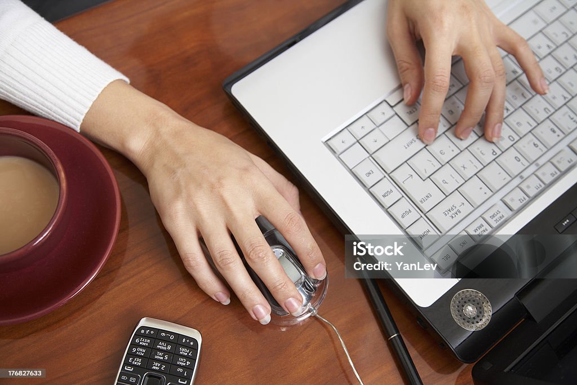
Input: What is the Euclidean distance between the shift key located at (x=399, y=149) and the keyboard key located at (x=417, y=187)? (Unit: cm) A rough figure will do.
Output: 3 cm
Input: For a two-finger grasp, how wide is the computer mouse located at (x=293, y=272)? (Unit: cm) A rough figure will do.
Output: 5 cm
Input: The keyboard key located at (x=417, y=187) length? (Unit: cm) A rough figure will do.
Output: 4 cm
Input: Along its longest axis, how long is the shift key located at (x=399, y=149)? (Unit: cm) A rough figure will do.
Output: 4 cm
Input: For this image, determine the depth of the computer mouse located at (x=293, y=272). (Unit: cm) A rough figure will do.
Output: 48 cm
